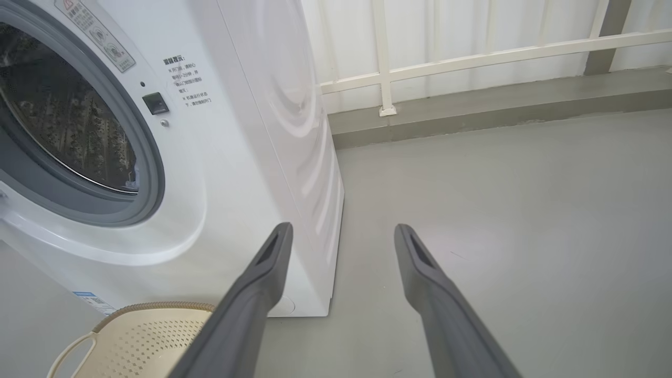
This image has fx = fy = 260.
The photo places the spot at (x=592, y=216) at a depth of 21.3 in.
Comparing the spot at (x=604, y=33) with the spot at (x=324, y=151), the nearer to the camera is the spot at (x=324, y=151).
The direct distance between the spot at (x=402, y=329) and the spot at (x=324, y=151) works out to 15.1 in.
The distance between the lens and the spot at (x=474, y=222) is 23.9 in.
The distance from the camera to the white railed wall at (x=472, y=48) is 36.3 in.
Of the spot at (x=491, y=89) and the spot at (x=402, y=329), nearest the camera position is the spot at (x=402, y=329).
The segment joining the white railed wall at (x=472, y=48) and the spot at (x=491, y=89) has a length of 8.5 in.
